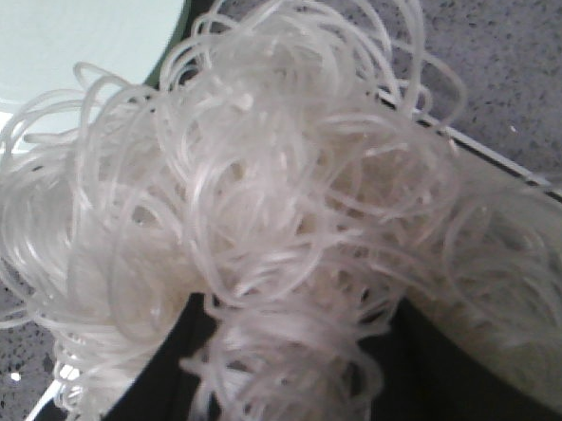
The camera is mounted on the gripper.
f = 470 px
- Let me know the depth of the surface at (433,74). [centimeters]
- approximately 19.4 cm
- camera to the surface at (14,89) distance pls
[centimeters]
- approximately 23.3 cm
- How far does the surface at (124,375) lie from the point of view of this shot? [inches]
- approximately 4.9 in
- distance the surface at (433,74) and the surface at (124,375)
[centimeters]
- approximately 16.0 cm
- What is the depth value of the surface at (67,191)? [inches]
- approximately 5.3 in
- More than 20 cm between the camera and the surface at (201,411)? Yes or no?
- no
